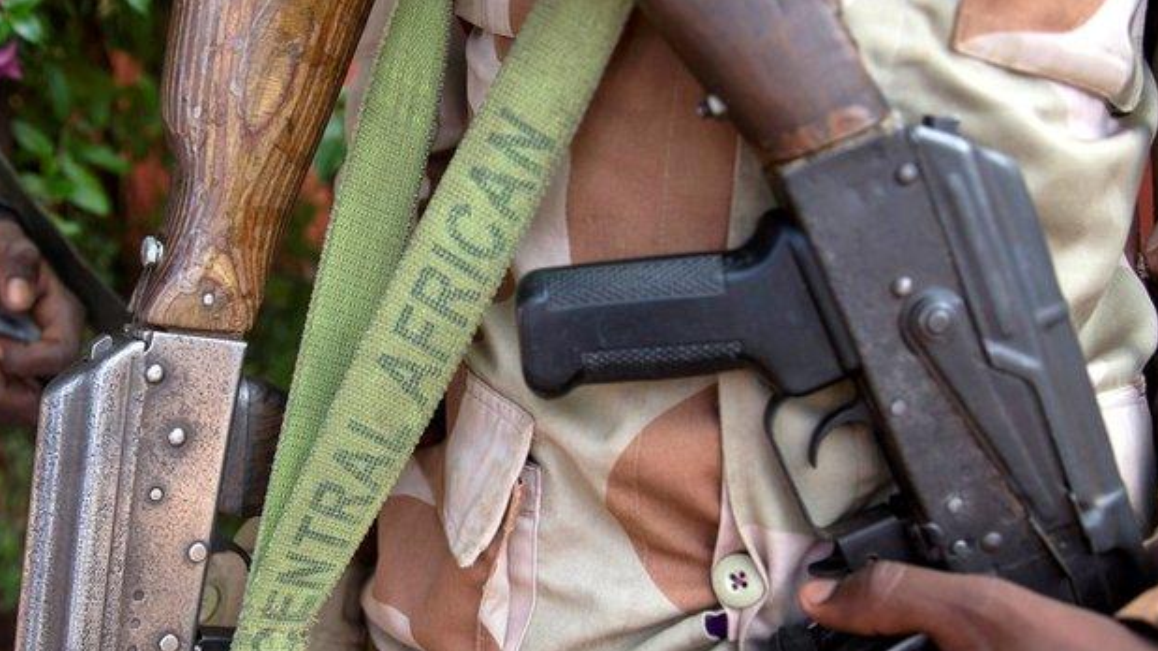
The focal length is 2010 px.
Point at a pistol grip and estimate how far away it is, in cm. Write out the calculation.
Position in the image: (680, 318)
Edge pixels: (519, 326), (822, 307)
Size in the image = sqrt((822 - 519)**2 + (326 - 307)**2) = 304 px
Actual size ~ 9.5 cm
Distance from the camera = focal length * actual size / size in the image = 2010 * 9.5 / 304 = 62.8 cm
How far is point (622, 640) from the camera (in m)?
0.678
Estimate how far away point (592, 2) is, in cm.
63.2
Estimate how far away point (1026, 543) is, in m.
0.630
